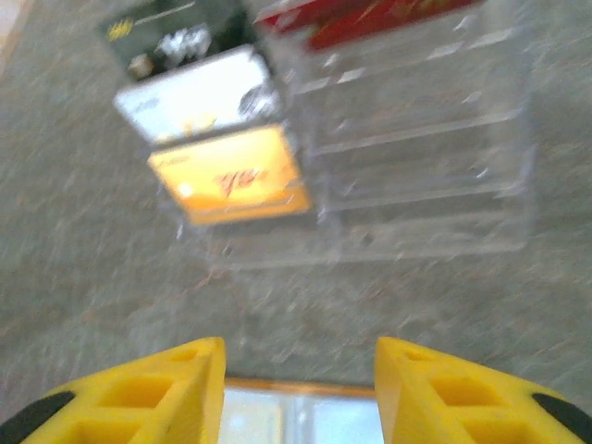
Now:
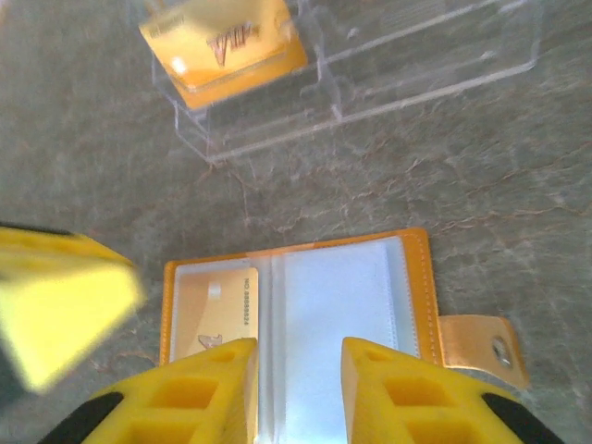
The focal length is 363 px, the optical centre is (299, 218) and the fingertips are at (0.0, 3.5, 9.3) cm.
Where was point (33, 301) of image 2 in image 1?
out of view
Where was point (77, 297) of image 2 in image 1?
out of view
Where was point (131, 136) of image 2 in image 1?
[134, 221]
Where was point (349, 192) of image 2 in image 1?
[341, 337]
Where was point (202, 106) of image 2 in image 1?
[204, 224]
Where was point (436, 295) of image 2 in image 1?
out of view
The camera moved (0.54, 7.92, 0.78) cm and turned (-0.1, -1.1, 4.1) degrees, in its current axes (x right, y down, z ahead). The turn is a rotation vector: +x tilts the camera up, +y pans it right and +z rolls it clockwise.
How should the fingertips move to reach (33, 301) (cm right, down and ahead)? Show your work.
In image 1: out of view, so can't triangulate
Depth ~ 10.0 cm
Right of the camera = (x - centre x) * depth / focal length = (33 - 299) * 10.0 / 363 = -7.3 cm
Down from the camera = (y - centre y) * depth / focal length = (301 - 218) * 10.0 / 363 = 2.3 cm
Offset = (right, down, depth) - fingertips = (-7.3, 2.3, 10.0) - (0.0, 3.5, 9.3) = (-7.3, -1.2, 0.7) cm
If I closed now, would that point be between the fingertips? no
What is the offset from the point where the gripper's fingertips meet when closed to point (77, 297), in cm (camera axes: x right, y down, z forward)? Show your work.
In image 1: out of view, so can't triangulate
Depth ~ 11.0 cm
Right of the camera = (x - centre x) * depth / focal length = (77 - 299) * 11.0 / 363 = -6.7 cm
Down from the camera = (y - centre y) * depth / focal length = (297 - 218) * 11.0 / 363 = 2.4 cm
Offset = (right, down, depth) - fingertips = (-6.7, 2.4, 11.0) - (0.0, 3.5, 9.3) = (-6.7, -1.1, 1.7) cm
If I closed now, would that point be between the fingertips? no
